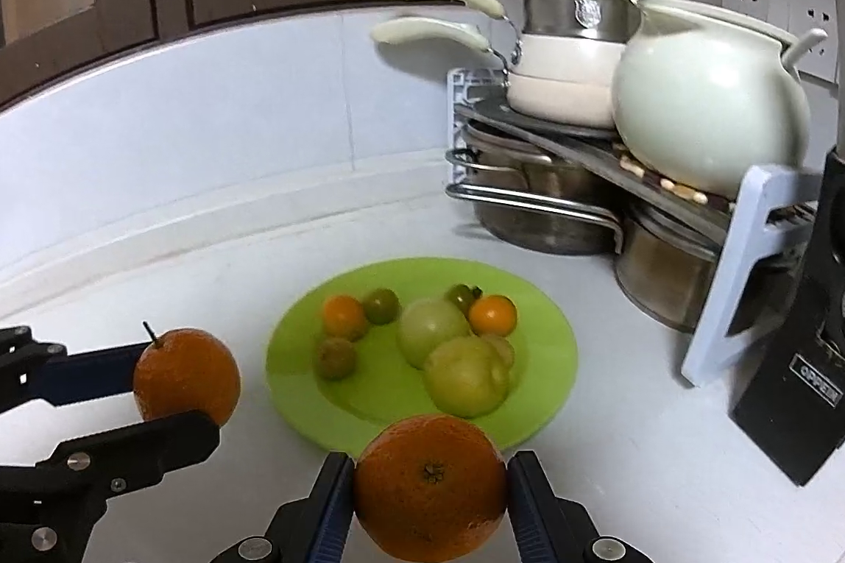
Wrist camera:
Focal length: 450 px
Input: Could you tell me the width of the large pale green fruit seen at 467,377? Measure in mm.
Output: 47
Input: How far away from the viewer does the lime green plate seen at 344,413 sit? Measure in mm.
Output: 276
